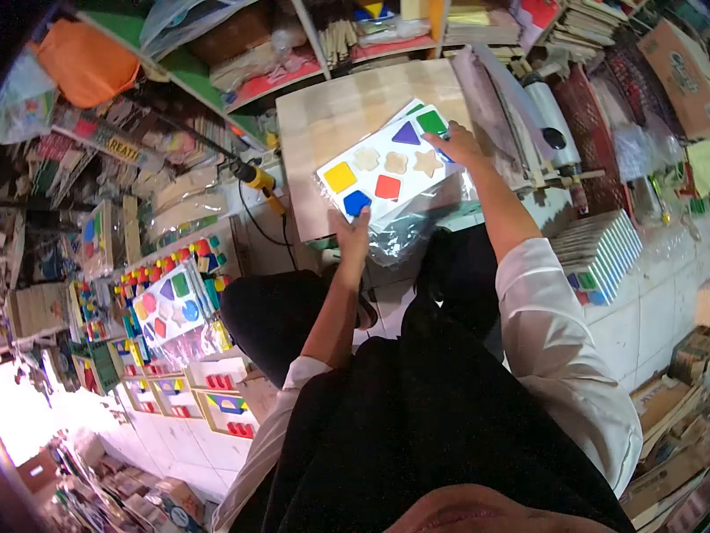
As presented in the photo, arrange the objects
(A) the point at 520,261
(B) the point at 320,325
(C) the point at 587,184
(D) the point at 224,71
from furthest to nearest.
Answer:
1. (C) the point at 587,184
2. (D) the point at 224,71
3. (B) the point at 320,325
4. (A) the point at 520,261

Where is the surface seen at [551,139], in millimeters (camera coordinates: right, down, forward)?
(315, -211, 324)

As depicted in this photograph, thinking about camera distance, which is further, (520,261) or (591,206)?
(591,206)

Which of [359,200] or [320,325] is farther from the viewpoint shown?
[359,200]

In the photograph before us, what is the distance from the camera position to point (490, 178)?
0.384 metres

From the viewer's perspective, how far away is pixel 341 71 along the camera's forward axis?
22.51 inches

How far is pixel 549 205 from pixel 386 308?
73.1 centimetres

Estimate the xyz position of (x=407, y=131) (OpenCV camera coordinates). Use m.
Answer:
(0.107, -0.289, 0.524)

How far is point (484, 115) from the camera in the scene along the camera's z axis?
503 millimetres

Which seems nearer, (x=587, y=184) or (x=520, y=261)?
(x=520, y=261)

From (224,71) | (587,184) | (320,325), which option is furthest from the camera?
(587,184)

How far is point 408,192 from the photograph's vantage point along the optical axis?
529 millimetres

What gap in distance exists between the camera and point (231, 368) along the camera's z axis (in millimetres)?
1017

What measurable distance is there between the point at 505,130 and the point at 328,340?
54.9 centimetres

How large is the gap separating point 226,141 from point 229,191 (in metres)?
0.212

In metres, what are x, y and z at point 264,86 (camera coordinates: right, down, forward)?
(-0.245, -0.463, 0.569)

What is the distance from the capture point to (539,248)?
0.280m

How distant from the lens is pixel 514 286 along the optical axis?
28.2cm

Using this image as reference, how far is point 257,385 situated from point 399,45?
3.619ft

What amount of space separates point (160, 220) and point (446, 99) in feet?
3.606

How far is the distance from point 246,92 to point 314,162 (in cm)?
30.8

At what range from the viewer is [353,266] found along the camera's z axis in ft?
1.518

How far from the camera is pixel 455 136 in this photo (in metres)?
0.472
